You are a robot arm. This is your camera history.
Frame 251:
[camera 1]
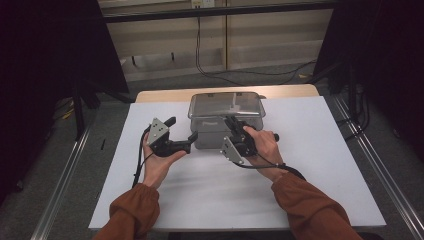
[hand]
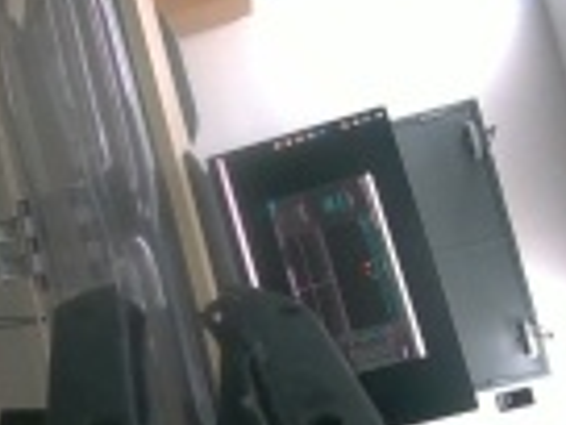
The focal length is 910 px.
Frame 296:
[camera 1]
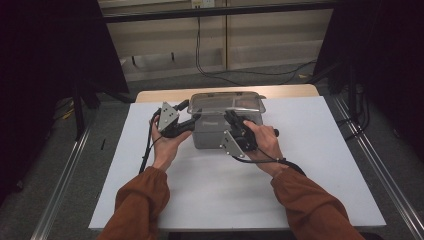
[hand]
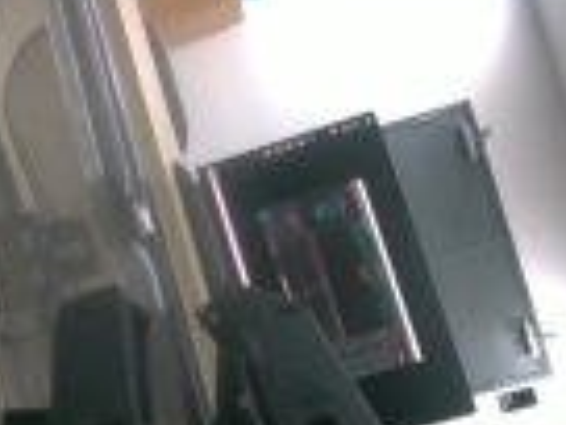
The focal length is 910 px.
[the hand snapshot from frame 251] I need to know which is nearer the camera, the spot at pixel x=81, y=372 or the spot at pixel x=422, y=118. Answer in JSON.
{"value": "spot at pixel x=81, y=372"}
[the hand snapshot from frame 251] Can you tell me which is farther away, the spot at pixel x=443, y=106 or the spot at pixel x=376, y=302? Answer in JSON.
{"value": "spot at pixel x=443, y=106"}
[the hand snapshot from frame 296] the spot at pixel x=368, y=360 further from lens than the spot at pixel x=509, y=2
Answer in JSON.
{"value": false}
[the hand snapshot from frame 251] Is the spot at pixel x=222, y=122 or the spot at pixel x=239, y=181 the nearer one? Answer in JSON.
{"value": "spot at pixel x=239, y=181"}
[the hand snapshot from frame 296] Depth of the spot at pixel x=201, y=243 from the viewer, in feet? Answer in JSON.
{"value_ft": 5.8}
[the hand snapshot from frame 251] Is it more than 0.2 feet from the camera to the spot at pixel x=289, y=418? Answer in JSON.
{"value": true}
